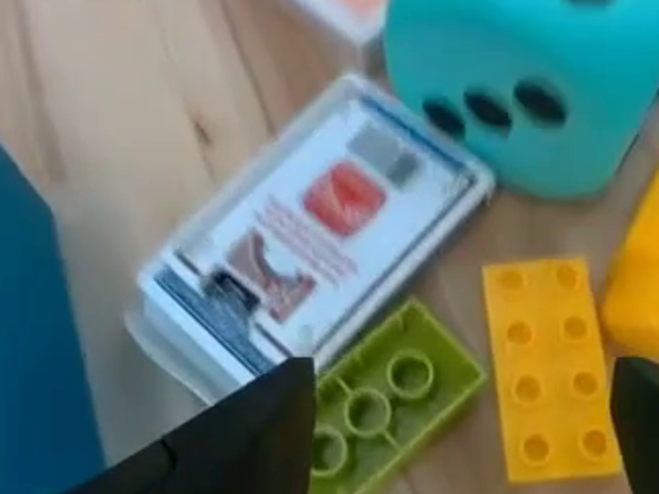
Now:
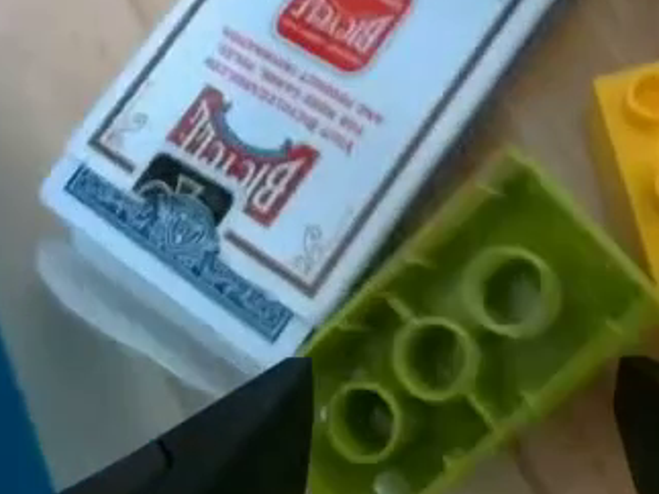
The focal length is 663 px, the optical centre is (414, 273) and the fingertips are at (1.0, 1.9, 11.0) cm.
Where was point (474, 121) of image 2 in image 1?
[412, 277]
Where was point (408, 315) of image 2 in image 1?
[348, 389]
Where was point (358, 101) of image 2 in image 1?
[344, 255]
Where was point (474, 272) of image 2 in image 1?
[390, 363]
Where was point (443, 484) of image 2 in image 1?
[365, 490]
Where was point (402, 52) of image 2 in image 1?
[375, 231]
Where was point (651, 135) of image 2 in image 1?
[507, 304]
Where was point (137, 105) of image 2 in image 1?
[207, 234]
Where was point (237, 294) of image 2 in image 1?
[254, 361]
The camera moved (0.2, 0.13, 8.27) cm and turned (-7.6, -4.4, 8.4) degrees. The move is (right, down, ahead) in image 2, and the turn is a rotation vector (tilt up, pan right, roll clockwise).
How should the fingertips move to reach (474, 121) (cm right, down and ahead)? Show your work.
Match in image 1: (412, 277)
Lens distortion: small
With the camera's turn undone = (412, 277) rotated by (7.6, 4.4, -8.4) degrees = (457, 185)
Disparity in y = 185 - 121 = 64 px
Pixels from centre = 185 - 273 = -88 px
Depth = (focal length * move down - pixels from centre * move ahead) / disparity = (663 * 0.13 - (-88) * 8.27) / 64 = (86.19 - (-727.76)) / 64 = 813.95 / 64 = 12.7 cm
Right of the camera = (x - centre x) * depth / focal length = (474 - 414) * 12.7 / 663 = 1.1 cm
Down from the camera = (y - centre y) * depth / focal length = (121 - 273) * 12.7 / 663 = -2.9 cm
Offset = (right, down, depth) - fingertips = (1.1, -2.9, 12.7) - (1.0, 1.9, 11.0) = (0.1, -4.8, 1.7) cm
Between the fingers? no
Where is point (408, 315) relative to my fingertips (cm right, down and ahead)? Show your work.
Match in image 1: (348, 389)
Lens distortion: small, but there's too little parallax to triangulate reliably
Depth ~ 10.7 cm
Right of the camera = (x - centre x) * depth / focal length = (408 - 414) * 10.7 / 663 = -0.1 cm
Down from the camera = (y - centre y) * depth / focal length = (315 - 273) * 10.7 / 663 = 0.7 cm
Offset = (right, down, depth) - fingertips = (-0.1, 0.7, 10.7) - (1.0, 1.9, 11.0) = (-1.1, -1.2, -0.3) cm
Between the fingers? maybe
